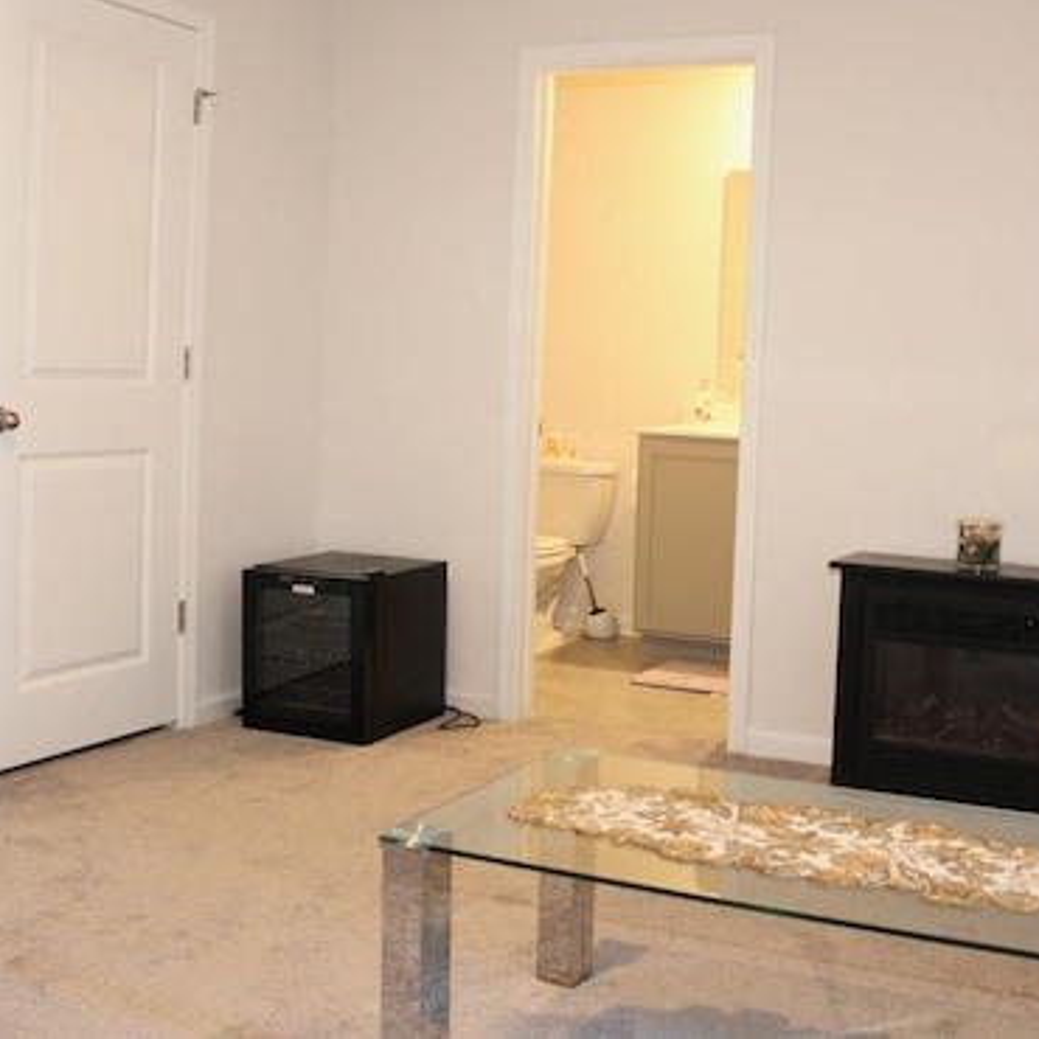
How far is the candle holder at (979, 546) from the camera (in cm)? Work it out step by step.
Edges: (979, 518), (979, 574)
Real size ≈ 14.7 cm
Size in pixels = 574 − 518 = 56 px
Focal length ≈ 1460 px
Distance = focal length × real size / size in pixels = 1460 × 14.7 / 56 = 383.2 cm
